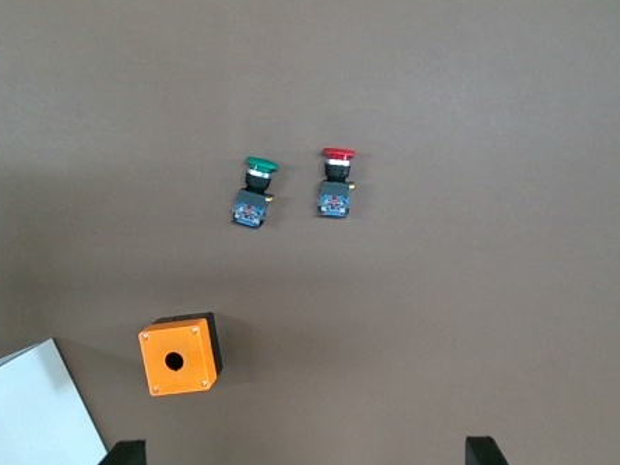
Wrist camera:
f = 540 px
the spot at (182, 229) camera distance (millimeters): 673
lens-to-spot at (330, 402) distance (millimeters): 682
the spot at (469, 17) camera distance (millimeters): 612
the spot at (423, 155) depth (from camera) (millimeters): 635
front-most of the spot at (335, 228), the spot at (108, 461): spot at (108, 461)
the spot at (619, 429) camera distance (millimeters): 652
